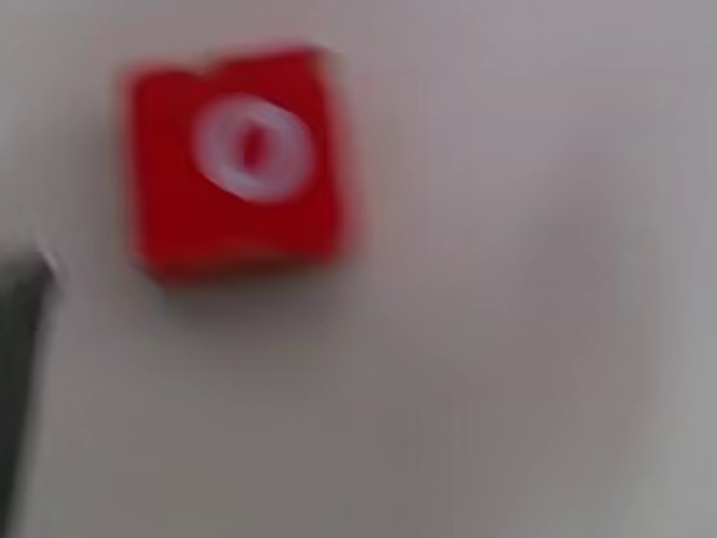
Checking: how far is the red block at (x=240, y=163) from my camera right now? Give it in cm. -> about 13.9 cm
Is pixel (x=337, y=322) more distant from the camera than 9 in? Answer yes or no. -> no
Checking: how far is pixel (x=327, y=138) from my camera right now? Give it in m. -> about 0.140 m
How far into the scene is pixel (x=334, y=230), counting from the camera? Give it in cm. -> about 13.8 cm
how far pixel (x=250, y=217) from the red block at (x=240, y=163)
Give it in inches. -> about 0.3 in
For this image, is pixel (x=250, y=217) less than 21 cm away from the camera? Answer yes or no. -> yes
